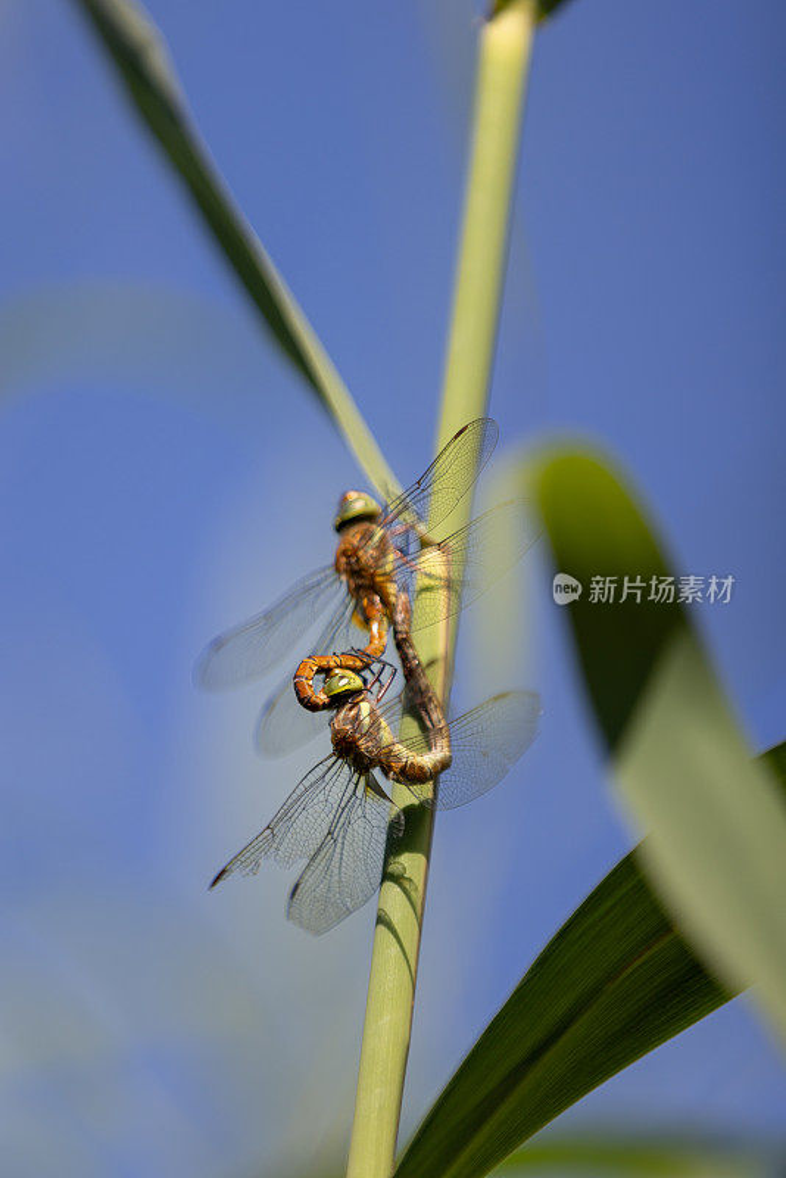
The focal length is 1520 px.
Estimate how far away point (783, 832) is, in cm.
20.1
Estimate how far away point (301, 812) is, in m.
0.324
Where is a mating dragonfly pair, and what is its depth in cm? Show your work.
Position in the image: (359, 670)
Opposite edges: (302, 926), (470, 423)
Size in pixels = √((470 − 302)² + (926 − 423)²) = 530 px
Physical size ≈ 10.9 cm
Depth = focal length × physical size / size in pixels = 1520 × 10.9 / 530 = 31.3 cm
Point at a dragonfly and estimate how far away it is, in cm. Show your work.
Position in the image: (368, 586)
Opposite edges: (209, 689), (495, 445)
Size in pixels = √((495 − 209)² + (689 − 445)²) = 376 px
Physical size ≈ 8.3 cm
Depth = focal length × physical size / size in pixels = 1520 × 8.3 / 376 = 33.6 cm
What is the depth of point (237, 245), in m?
0.278
